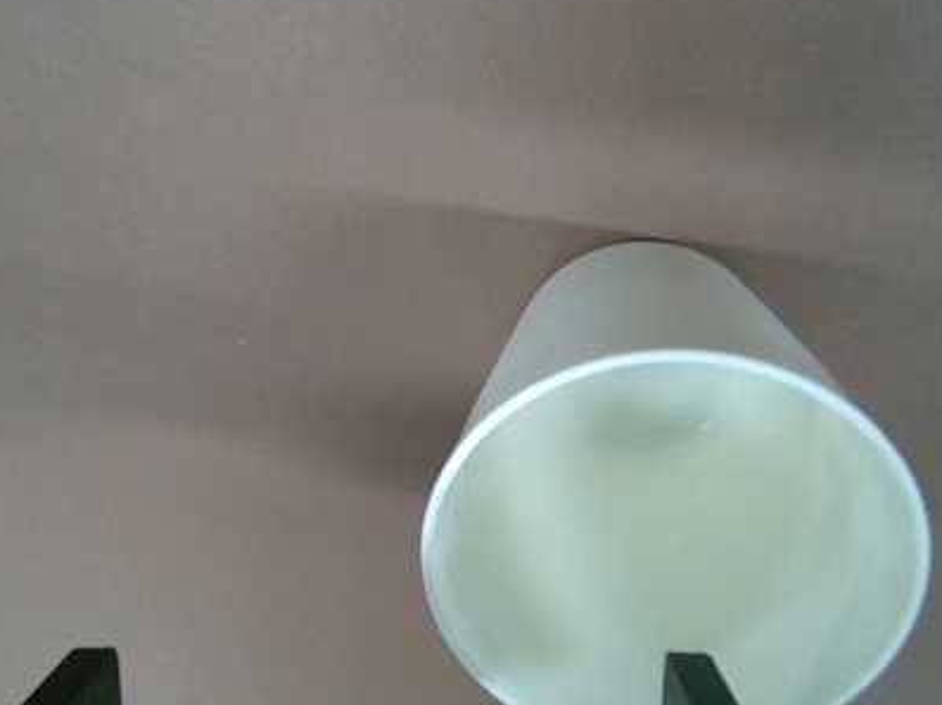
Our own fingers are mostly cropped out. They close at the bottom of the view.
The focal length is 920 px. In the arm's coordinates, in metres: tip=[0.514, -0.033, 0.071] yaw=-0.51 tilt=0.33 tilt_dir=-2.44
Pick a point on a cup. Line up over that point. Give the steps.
Cup: pixel (798, 540)
Where the gripper would land: (445, 473)
Gap right in the picture: about 0.073 m
Gap up in the picture: about 0.021 m, after correcting for the viewing angle (in raw pixels, the point is below the landing spot)
Picture right, in the arm's axes = (cos(yaw), sin(yaw)) = (cos(-0.51), sin(-0.51)) = (0.873, -0.488)
Picture up, in the arm's axes = (-sin(yaw), cos(yaw)) = (0.488, 0.873)
Move = gap right * picture right + gap up * picture up = 0.073 * (0.873, -0.488) + 0.021 * (0.488, 0.873) = (0.074, -0.017) m
Goal = tip + move = (0.514, -0.033) + (0.074, -0.017) = (0.588, -0.050) m
Length of the move = sqrt(0.074^2 + (-0.017)^2) = 0.076 m
Already lined up (within 0.02 m)? 0.076 >= 0.02, so no
